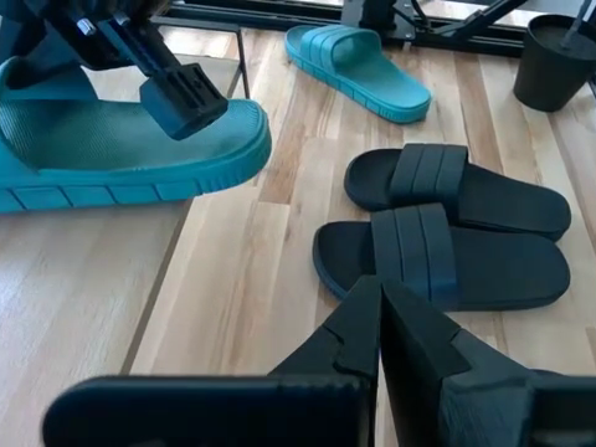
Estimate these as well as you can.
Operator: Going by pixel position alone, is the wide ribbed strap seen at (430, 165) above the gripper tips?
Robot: yes
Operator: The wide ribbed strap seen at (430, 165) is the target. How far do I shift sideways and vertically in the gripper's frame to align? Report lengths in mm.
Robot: 77 mm right; 31 mm down
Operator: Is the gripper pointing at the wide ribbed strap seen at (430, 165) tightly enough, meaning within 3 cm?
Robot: no
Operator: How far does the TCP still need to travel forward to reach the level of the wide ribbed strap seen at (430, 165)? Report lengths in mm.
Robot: approx. 342 mm
